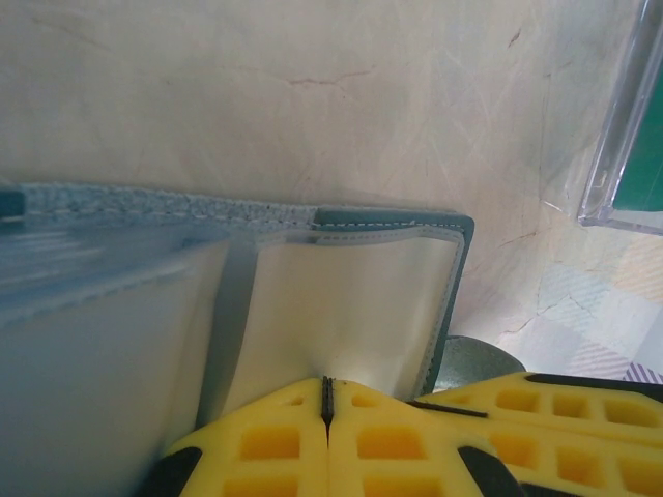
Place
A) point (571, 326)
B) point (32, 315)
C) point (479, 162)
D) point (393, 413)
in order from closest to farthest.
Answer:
point (32, 315)
point (393, 413)
point (479, 162)
point (571, 326)

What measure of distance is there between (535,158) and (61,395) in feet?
0.436

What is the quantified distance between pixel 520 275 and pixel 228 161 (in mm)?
133

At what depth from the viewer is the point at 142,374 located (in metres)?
0.063

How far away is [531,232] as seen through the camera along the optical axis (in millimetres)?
147

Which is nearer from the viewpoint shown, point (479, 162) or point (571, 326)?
point (479, 162)

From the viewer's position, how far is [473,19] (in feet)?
0.276

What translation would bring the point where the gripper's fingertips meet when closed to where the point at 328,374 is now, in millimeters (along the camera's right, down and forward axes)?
(0, -6, 3)

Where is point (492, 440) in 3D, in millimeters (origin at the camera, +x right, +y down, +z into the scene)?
(38, 43, 91)

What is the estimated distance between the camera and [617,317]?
0.330m

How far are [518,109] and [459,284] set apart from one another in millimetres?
53

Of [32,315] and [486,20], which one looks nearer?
[32,315]

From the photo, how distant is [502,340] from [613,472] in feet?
0.320

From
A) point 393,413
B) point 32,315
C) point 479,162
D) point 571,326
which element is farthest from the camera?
point 571,326

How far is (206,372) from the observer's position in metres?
0.073

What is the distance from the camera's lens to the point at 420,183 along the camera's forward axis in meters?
0.094

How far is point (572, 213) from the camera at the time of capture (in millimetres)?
166

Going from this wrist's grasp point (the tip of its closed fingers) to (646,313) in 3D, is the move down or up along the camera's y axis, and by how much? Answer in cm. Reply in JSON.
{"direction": "down", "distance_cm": 3.3}

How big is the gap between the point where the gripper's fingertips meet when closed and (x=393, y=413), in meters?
0.024

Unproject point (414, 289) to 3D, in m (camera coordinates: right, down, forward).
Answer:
(0.024, 0.010, 0.108)

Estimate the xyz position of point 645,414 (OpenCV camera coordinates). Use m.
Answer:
(0.074, 0.038, 0.093)

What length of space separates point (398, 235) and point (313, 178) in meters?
0.030

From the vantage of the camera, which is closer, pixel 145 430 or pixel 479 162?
pixel 145 430

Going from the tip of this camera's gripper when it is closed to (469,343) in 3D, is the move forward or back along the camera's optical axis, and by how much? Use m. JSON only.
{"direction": "forward", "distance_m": 0.044}

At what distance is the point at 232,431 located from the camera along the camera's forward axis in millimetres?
68

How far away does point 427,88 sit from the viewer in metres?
0.083

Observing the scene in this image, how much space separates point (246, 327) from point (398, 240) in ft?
0.136
